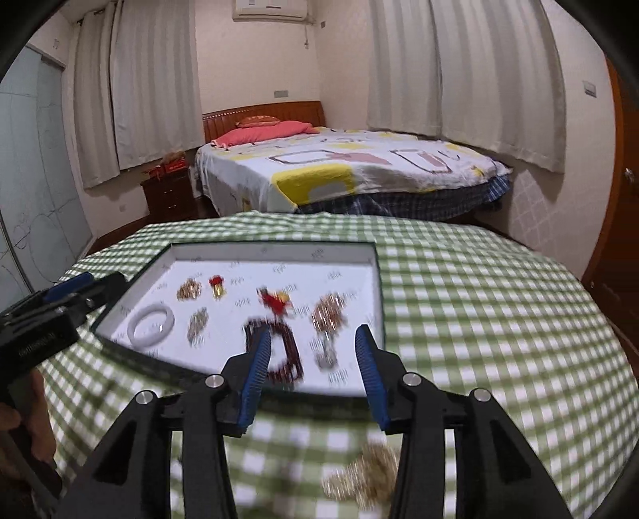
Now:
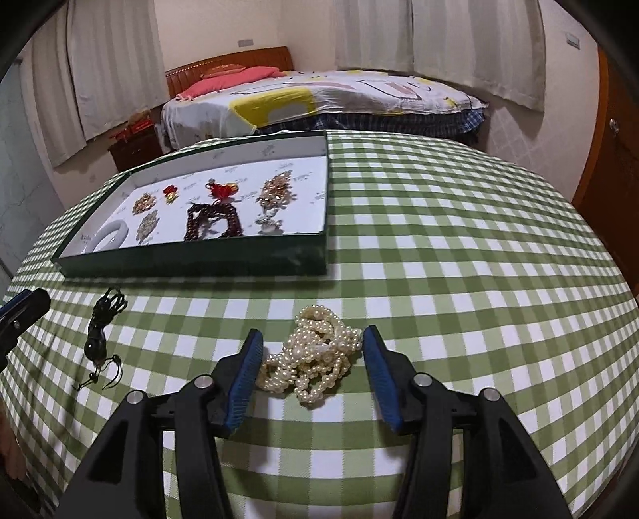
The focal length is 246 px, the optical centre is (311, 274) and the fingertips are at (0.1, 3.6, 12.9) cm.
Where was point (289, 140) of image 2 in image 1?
[338, 247]
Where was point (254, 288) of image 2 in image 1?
[312, 420]
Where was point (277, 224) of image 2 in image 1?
[333, 359]
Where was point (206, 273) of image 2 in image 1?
[269, 400]
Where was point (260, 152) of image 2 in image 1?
[309, 255]
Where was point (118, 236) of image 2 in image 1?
[165, 325]
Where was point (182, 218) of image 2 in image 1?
[236, 327]
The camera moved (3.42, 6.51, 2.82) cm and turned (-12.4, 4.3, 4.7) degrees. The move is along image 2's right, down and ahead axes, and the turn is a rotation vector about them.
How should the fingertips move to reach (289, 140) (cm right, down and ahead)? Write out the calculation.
In image 1: (338, 247)
Lens distortion: too large to triangulate
Depth ~ 27.9 cm
Right of the camera ~ -2.7 cm
Down from the camera ~ -17.1 cm
From the fingertips = (right, down, depth) - fingertips = (-2.7, -17.1, 27.9) - (0.1, 3.6, 12.9) = (-2.8, -20.7, 15.0) cm
Between the fingers? no
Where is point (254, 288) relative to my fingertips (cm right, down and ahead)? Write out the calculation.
In image 1: (312, 420)
Lens distortion: too large to triangulate
Depth ~ 15.7 cm
Right of the camera = (x - centre x) * depth / focal length = (254 - 311) * 15.7 / 246 = -3.6 cm
Down from the camera = (y - centre y) * depth / focal length = (288 - 274) * 15.7 / 246 = 0.9 cm
From the fingertips = (right, down, depth) - fingertips = (-3.6, 0.9, 15.7) - (0.1, 3.6, 12.9) = (-3.7, -2.7, 2.8) cm
Between the fingers? no
